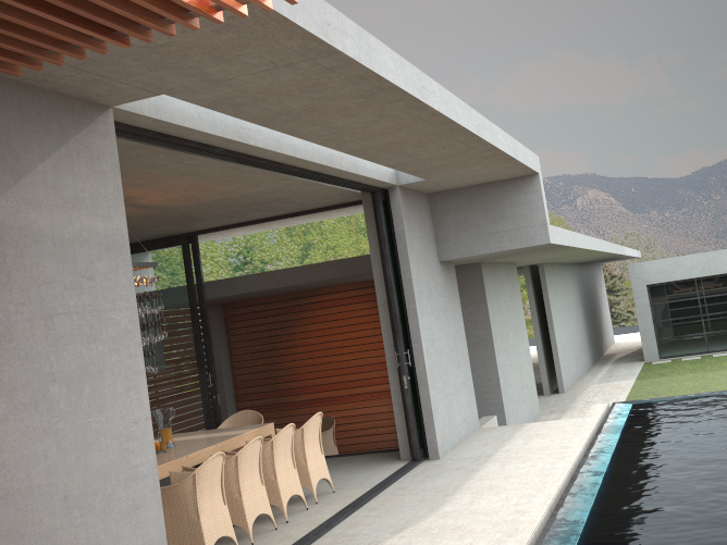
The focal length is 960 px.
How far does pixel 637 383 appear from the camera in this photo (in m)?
21.9

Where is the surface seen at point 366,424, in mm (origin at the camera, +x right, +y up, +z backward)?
(46, -2565, -16410)

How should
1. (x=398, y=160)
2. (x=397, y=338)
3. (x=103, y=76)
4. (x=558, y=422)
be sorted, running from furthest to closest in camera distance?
(x=558, y=422)
(x=397, y=338)
(x=398, y=160)
(x=103, y=76)

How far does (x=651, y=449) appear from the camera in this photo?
10.0 m

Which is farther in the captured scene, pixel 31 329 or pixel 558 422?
pixel 558 422

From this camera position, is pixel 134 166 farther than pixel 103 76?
Yes

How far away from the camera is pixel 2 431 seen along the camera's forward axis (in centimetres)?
450

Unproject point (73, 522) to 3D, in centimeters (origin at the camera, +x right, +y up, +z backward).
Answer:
(-145, -125, -490)

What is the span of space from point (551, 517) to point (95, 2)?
226 inches

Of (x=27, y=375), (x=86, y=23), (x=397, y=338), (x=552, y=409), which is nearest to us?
(x=86, y=23)

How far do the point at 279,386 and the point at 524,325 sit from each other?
15.8ft

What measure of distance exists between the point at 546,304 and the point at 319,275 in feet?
32.7

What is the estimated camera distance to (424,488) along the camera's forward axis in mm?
9707

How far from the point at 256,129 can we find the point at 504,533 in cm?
371

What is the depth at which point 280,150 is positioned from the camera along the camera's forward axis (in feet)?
26.8

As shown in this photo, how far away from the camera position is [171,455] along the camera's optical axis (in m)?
8.96

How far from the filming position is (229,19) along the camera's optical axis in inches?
176

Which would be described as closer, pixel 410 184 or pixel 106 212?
pixel 106 212

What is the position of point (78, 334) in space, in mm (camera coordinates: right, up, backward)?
(-1518, -328, -5154)

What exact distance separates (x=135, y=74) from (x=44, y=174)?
723 mm

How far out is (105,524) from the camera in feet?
16.9

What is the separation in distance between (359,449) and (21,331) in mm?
12144

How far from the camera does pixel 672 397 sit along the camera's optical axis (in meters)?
13.8
